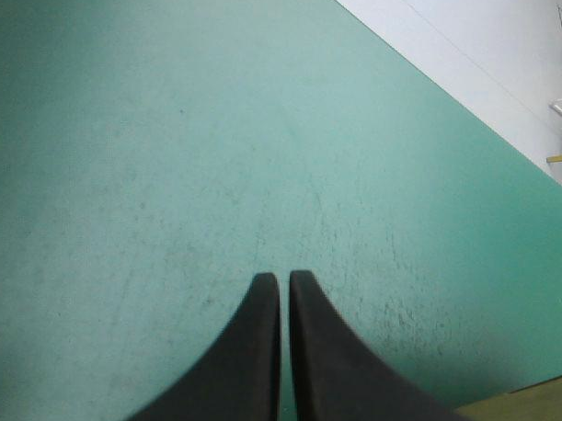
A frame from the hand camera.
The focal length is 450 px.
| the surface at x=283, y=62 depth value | 44.7 cm |
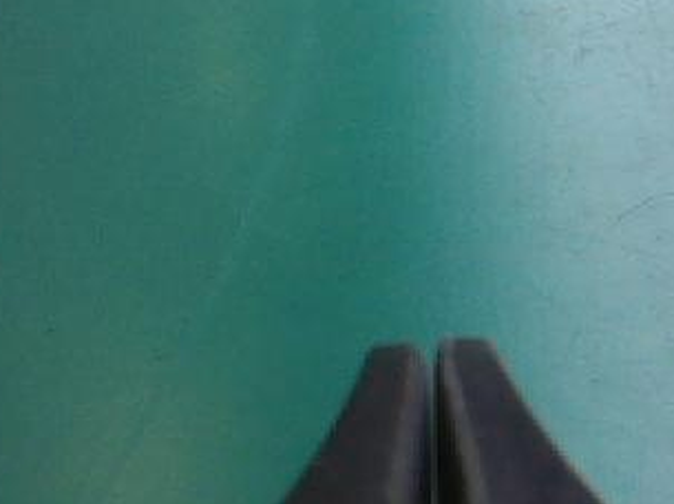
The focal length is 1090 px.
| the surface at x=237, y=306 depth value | 37.4 cm |
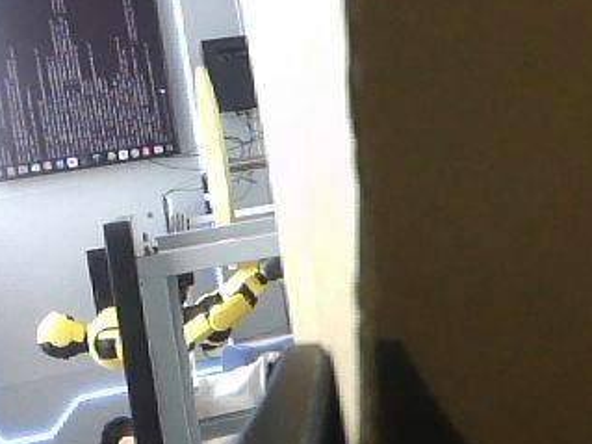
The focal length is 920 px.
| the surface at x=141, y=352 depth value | 171.9 cm |
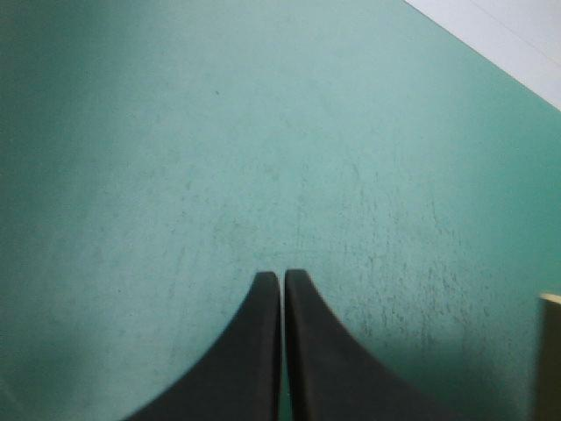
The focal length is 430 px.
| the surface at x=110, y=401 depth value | 24.6 cm |
